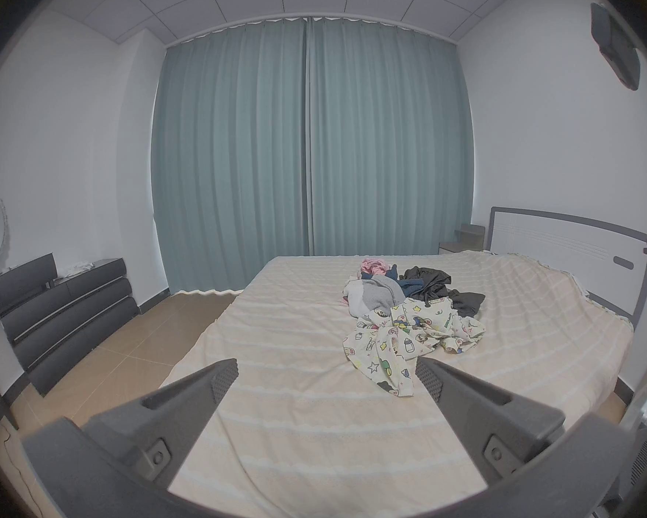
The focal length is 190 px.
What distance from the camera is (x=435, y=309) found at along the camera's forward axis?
0.479 metres

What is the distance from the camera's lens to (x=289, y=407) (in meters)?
0.302

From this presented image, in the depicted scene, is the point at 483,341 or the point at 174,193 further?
the point at 174,193

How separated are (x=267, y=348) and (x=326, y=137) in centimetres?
163.9

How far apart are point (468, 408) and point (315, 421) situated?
1.095ft

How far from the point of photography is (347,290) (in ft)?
2.336

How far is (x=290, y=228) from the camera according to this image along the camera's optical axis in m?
1.689

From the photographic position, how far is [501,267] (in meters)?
0.933

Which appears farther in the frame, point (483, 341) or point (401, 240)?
point (401, 240)

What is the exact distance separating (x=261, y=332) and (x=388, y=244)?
149.5cm

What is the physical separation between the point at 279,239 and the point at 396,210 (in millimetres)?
1103

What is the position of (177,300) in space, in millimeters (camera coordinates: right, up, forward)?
(-1522, -417, 1667)

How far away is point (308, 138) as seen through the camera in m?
1.460

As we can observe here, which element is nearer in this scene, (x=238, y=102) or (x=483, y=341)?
(x=483, y=341)

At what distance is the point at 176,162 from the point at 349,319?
6.755ft

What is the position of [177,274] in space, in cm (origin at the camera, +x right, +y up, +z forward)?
(-157.8, -15.1, 174.4)

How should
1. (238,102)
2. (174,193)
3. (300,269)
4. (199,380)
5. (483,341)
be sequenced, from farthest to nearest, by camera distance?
(174,193) → (238,102) → (300,269) → (483,341) → (199,380)

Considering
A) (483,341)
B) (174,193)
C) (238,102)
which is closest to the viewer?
(483,341)

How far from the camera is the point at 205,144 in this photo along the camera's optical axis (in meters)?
1.439

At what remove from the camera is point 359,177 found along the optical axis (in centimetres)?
158.4

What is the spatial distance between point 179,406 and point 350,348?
476mm

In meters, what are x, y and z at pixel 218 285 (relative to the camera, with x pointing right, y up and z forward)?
(-1.097, -0.271, 1.830)

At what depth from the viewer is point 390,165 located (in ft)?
5.132
